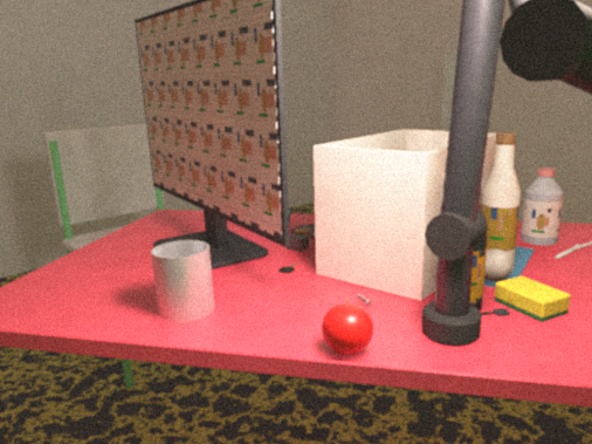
the spot at (366, 327)/the bottle at pixel (502, 198) farther from lens	the bottle at pixel (502, 198)
closer to viewer the spot at (440, 294) vs the spot at (351, 254)	the spot at (440, 294)
the mug at pixel (183, 280) depth (from camera)	735 mm
